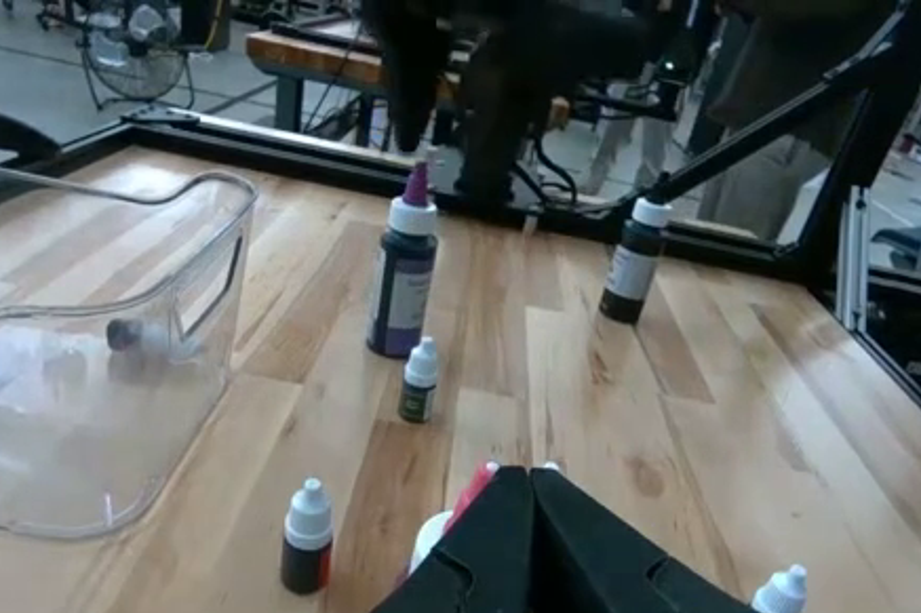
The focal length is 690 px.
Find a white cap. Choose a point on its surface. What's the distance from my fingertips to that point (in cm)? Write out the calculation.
Where the fingertips would meet: at (538, 505), depth ≈ 11.0 cm
White cap: at (308, 525), depth ≈ 25.0 cm
Forward = object depth − fingertip depth = 25.0 − 11.0 = 14.0 cm
Right of the fingertips ≈ -7.1 cm
Down from the fingertips ≈ 3.2 cm
Total distance = √(forward² + right² + down²) = √(14.0² + (-7.1)² + 3.2²) = 16.0 cm
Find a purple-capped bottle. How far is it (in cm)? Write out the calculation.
Location: (407, 255)
Opposite edges: (390, 357), (421, 163)
Size in pixels = √((421 − 390)² + (357 − 163)²) = 196 px
True size ≈ 11.9 cm
Distance = focal length × true size / size in pixels = 690 × 11.9 / 196 = 41.9 cm
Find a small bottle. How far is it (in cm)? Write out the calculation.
Location: (635, 255)
Opposite edges: (616, 321), (653, 202)
Size in pixels = √((653 − 616)² + (321 − 202)²) = 125 px
True size ≈ 9.6 cm
Distance = focal length × true size / size in pixels = 690 × 9.6 / 125 = 53.0 cm
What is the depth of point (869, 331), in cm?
67.8
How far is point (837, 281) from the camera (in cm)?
68.2
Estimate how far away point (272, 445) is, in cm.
33.5
